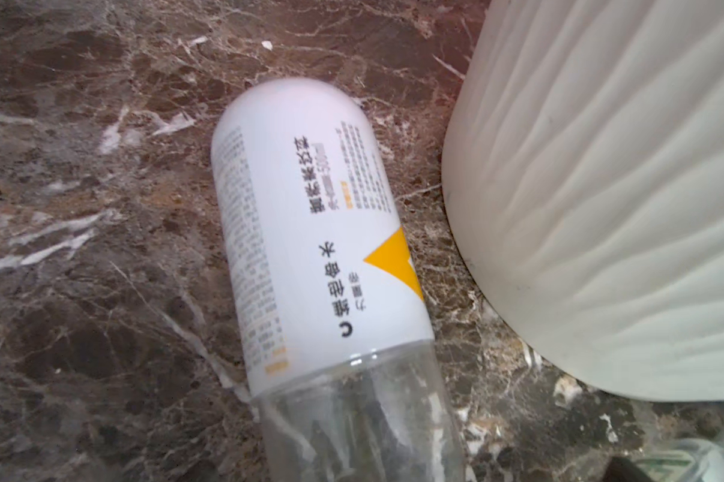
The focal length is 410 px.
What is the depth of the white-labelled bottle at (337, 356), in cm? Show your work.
Real size ≈ 6.0 cm
Endpoints: (247, 377), (432, 335)
Apparent size = √((432 − 247)² + (377 − 335)²) = 190 px
Distance from the camera = focal length × real size ÷ apparent size = 410 × 6.0 ÷ 190 = 12.9 cm
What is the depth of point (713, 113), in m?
0.082
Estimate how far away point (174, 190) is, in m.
0.194
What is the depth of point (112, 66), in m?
0.212
